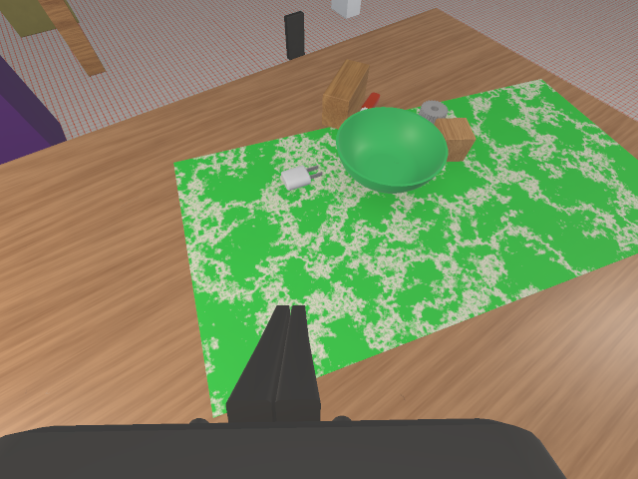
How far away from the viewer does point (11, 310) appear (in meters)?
0.304

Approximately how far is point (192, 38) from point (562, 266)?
2580 millimetres

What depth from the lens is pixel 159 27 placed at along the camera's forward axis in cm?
218.6

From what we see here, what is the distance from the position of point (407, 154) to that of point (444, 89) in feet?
0.603

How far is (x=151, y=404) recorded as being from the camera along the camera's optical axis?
265 mm

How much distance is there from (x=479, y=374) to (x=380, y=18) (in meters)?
2.755

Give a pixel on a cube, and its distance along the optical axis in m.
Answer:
(456, 137), 0.383 m

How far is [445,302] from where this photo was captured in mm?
316

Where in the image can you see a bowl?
(391, 149)

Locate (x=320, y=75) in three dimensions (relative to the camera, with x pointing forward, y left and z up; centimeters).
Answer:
(51.5, -0.3, 28.2)

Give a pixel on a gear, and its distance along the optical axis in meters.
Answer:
[433, 111], 0.441 meters

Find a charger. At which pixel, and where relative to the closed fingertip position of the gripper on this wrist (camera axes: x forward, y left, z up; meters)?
(298,177), offset (0.235, 0.013, 0.117)

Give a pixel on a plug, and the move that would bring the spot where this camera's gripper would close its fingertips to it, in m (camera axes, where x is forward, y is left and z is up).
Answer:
(371,101), offset (0.317, -0.093, 0.250)

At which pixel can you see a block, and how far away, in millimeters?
(344,93), 408 millimeters

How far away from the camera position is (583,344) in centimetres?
29.8

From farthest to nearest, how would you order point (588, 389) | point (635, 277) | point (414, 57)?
point (414, 57)
point (635, 277)
point (588, 389)

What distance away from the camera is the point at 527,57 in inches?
81.90

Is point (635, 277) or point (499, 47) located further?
point (499, 47)

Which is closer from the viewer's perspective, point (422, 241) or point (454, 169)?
point (422, 241)

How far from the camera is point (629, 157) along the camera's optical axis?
1.406 feet

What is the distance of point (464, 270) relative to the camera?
33.4 cm

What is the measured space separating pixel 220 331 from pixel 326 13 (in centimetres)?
276.1

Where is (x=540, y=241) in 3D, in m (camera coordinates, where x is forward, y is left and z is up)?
(0.355, -0.263, -0.003)
